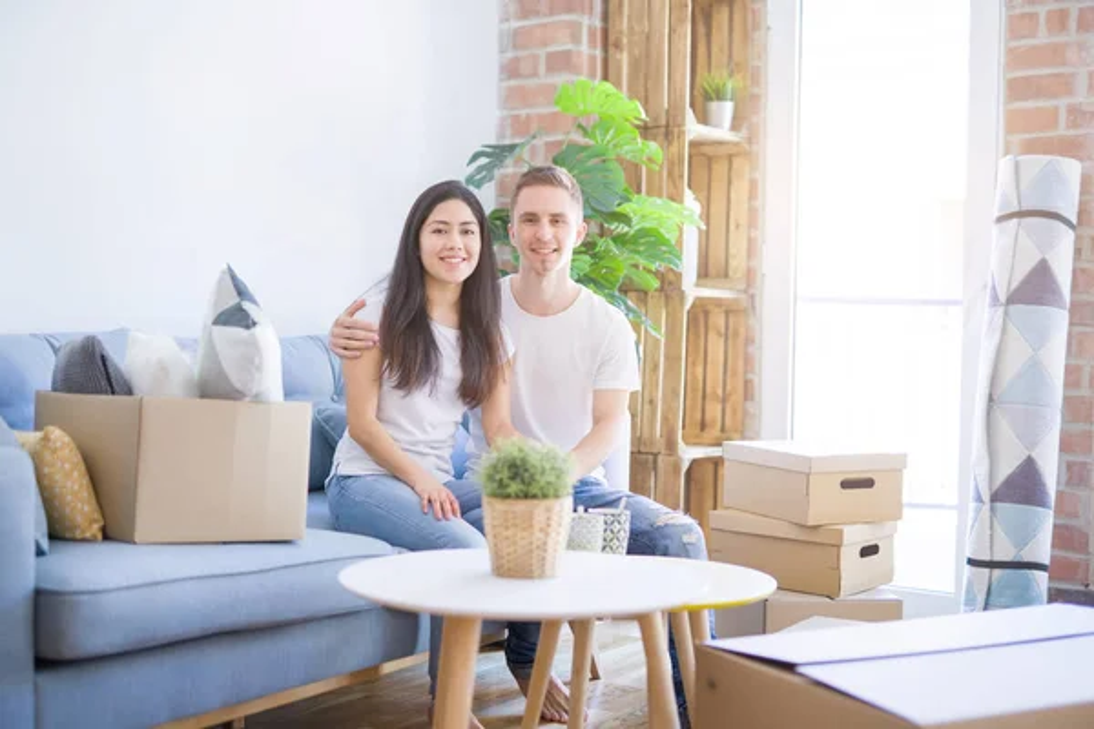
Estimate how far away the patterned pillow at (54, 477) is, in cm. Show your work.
Edges: (43, 428), (82, 541)
Actual size ≈ 19.1 cm
Size in the image = √((82 - 43)² + (541 - 428)²) = 120 px
Focal length ≈ 1350 px
Distance from the camera = focal length × actual size / size in the image = 1350 × 19.1 / 120 = 214.9 cm
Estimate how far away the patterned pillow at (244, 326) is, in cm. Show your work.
Edges: (228, 264), (228, 400)
Actual size ≈ 22.6 cm
Size in the image = 400 - 264 = 136 px
Distance from the camera = focal length × actual size / size in the image = 1350 × 22.6 / 136 = 224.3 cm
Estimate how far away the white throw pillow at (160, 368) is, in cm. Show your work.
Edges: (123, 366), (194, 366)
Actual size ≈ 12.2 cm
Size in the image = 194 - 123 = 71 px
Distance from the camera = focal length × actual size / size in the image = 1350 × 12.2 / 71 = 232.0 cm
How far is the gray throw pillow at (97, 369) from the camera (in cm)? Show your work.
Edges: (50, 386), (132, 386)
Actual size ≈ 13.8 cm
Size in the image = 132 - 50 = 82 px
Distance from the camera = focal length × actual size / size in the image = 1350 × 13.8 / 82 = 227.2 cm
